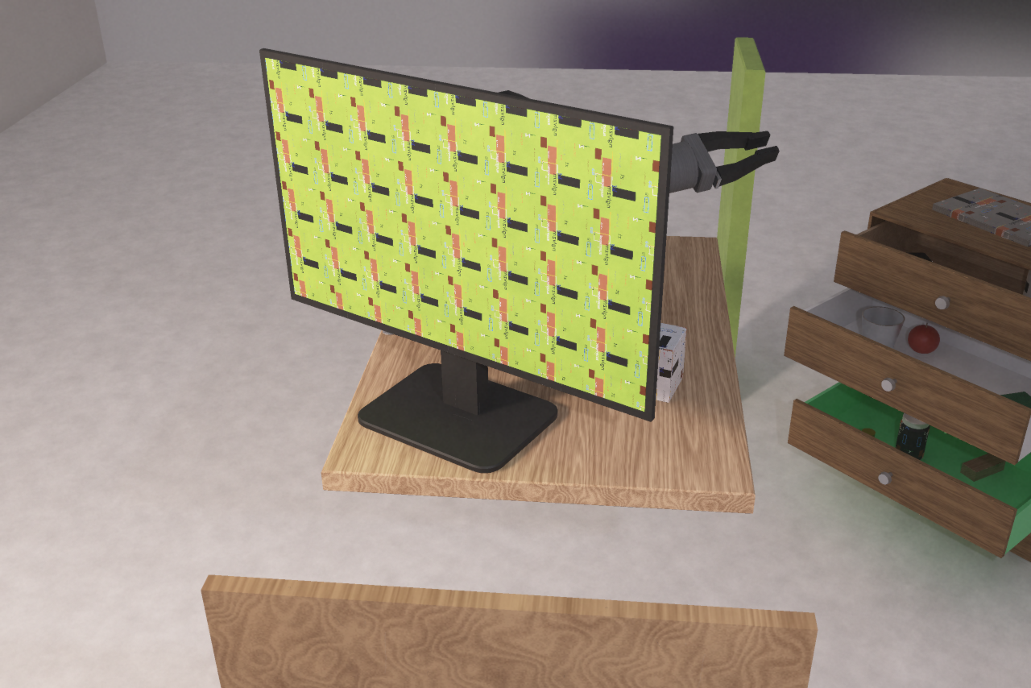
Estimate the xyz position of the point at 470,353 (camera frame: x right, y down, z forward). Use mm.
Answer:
(-55, 11, 1320)

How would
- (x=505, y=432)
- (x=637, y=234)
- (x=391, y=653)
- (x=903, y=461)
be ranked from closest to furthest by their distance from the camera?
1. (x=391, y=653)
2. (x=637, y=234)
3. (x=505, y=432)
4. (x=903, y=461)

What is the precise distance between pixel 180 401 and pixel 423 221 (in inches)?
74.67

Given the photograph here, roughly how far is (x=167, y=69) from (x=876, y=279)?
4613mm

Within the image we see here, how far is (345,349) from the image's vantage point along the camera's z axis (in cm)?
319.6

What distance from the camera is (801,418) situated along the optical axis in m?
2.462

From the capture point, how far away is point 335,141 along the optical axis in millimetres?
1295

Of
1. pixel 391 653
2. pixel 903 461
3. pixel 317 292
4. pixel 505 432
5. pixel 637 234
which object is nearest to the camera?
pixel 391 653

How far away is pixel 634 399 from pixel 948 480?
1.270m

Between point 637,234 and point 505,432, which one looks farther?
point 505,432

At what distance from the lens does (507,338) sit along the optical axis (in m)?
1.274

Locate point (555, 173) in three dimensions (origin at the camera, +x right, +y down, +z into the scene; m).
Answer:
(0.042, -0.179, 1.133)

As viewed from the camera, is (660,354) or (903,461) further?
(903,461)

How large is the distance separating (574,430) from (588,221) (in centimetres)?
32.9

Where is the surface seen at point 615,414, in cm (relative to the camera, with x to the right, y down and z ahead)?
(13.0, 9.1, 139.2)

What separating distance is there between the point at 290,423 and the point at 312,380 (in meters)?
0.215

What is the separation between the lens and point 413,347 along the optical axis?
1.546 meters

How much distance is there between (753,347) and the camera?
3.180 m

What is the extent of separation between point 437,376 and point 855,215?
116.21 inches

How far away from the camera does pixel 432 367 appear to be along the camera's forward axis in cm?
147.8

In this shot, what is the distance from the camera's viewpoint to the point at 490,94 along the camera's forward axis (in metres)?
1.137

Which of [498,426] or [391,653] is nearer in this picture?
[391,653]

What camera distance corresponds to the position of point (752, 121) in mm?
2493
